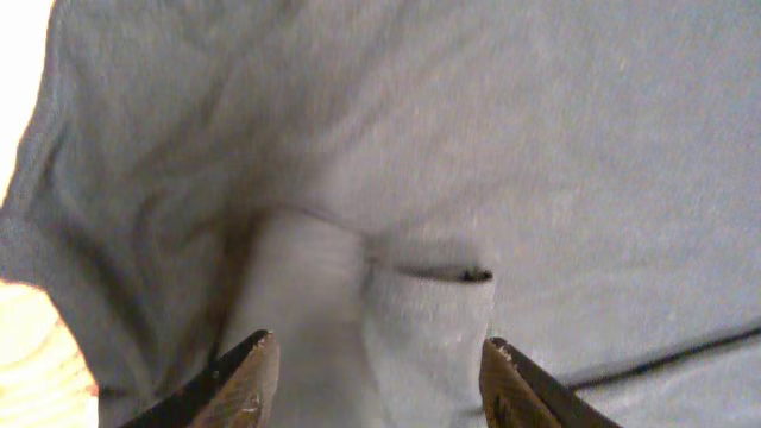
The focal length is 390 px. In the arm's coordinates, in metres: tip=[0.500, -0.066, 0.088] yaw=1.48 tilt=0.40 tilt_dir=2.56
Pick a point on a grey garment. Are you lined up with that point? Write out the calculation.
Grey garment: pixel (516, 137)
Where the gripper would land: (342, 264)
Offset right in the picture: about 0.088 m
Offset up in the picture: about 0.062 m
Picture right, in the arm's axes = (cos(yaw), sin(yaw)) = (cos(1.48), sin(1.48)) = (0.091, 0.996)
Picture up, in the arm's axes = (-sin(yaw), cos(yaw)) = (-0.996, 0.091)
Move = offset right * picture right + offset up * picture up = 0.088 * (0.091, 0.996) + 0.062 * (-0.996, 0.091) = (-0.054, 0.093) m
New position = tip + move = (0.500, -0.066) + (-0.054, 0.093) = (0.446, 0.027) m
Length of the move = sqrt((-0.054)^2 + 0.093^2) = 0.108 m
Lined up (within 0.02 m)? 0.108 >= 0.02, so no
